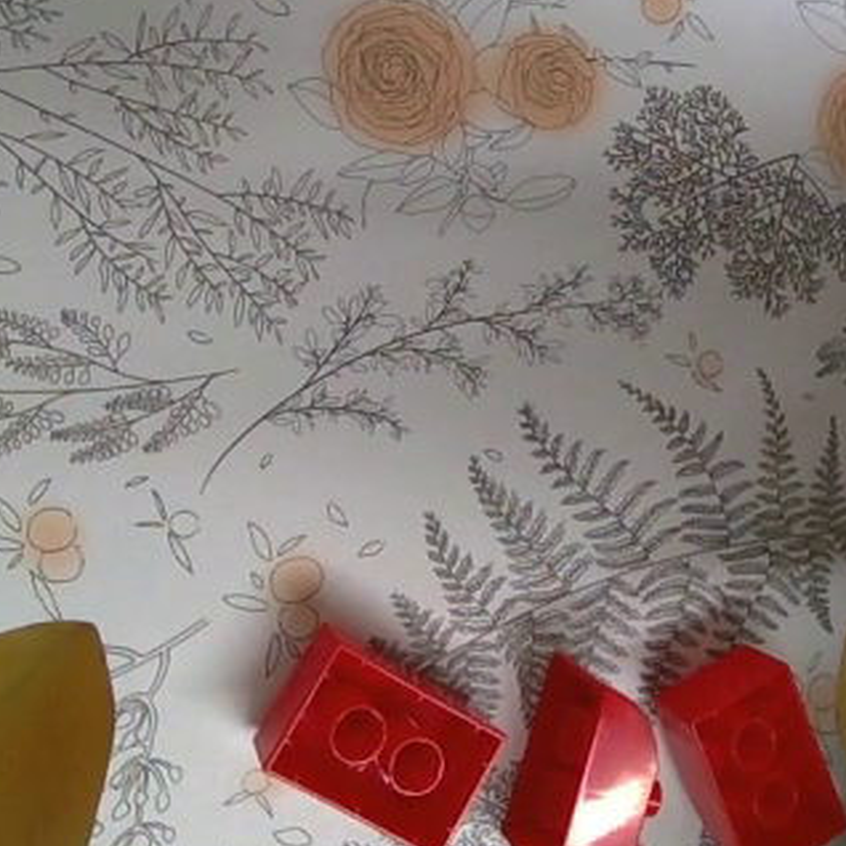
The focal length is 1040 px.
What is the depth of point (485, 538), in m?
0.267
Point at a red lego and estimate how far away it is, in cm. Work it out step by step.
Pixel: (379, 738)
Edge pixels: (283, 689), (474, 795)
Size in the image = √((474 − 283)² + (795 − 689)²) = 218 px
True size ≈ 5.1 cm
Depth = focal length × true size / size in the image = 1040 × 5.1 / 218 = 24.3 cm
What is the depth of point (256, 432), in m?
0.251
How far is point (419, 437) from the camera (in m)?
0.263
